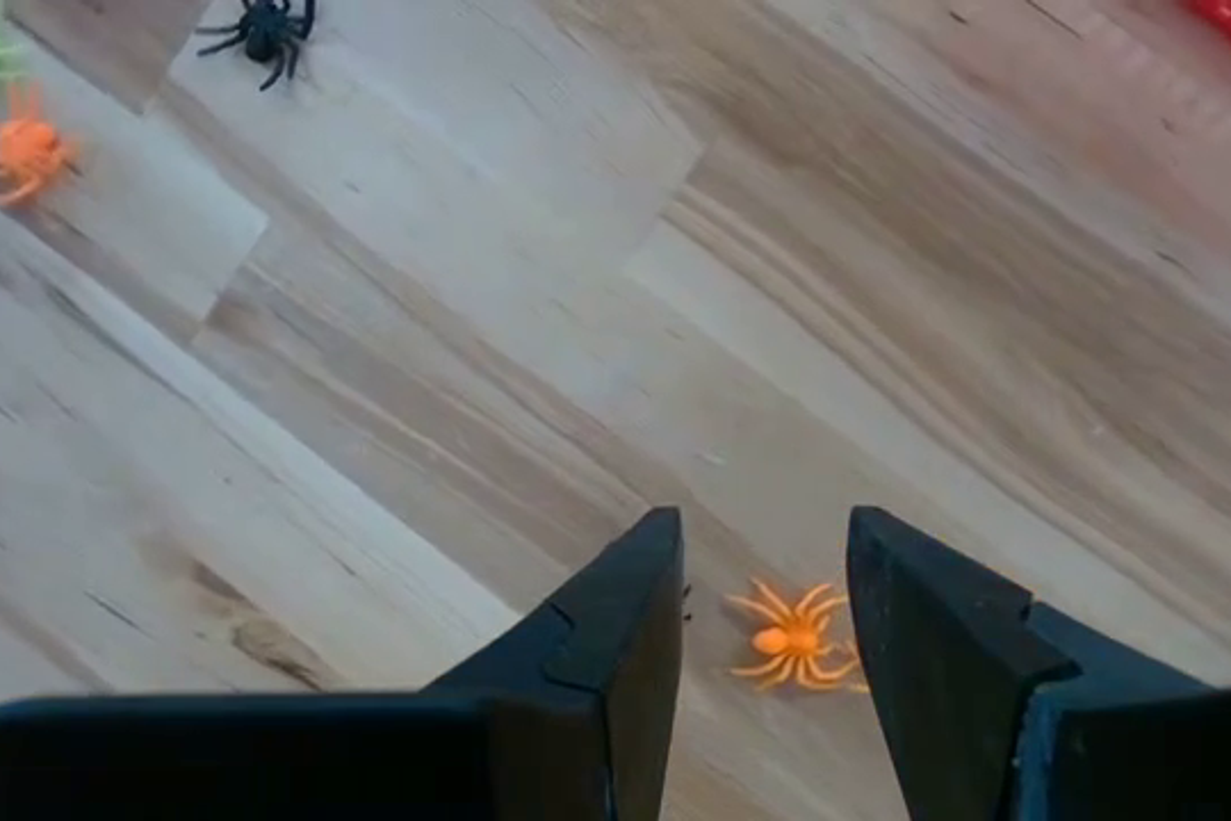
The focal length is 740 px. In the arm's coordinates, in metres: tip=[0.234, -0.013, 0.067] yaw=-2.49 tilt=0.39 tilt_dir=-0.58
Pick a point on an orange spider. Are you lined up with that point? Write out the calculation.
Orange spider: at (30, 151)
Where the gripper would land: (791, 490)
Offset right in the image ≈ -0.212 m
Offset up in the image ≈ 0.093 m
Image right, in the arm's axes = (cos(yaw), sin(yaw)) = (cos(-2.49), sin(-2.49)) = (-0.795, -0.606)
Image up, in the arm's axes = (-sin(yaw), cos(yaw)) = (0.606, -0.795)
Move = offset right × image right + offset up × image up = -0.212 × (-0.795, -0.606) + 0.093 × (0.606, -0.795) = (0.225, 0.055) m
Target = tip + move = (0.234, -0.013) + (0.225, 0.055) = (0.459, 0.042) m
Distance to move = √(0.225² + 0.055²) = 0.232 m
Lined up (within 0.02 m)? 0.232 ≥ 0.02, so no
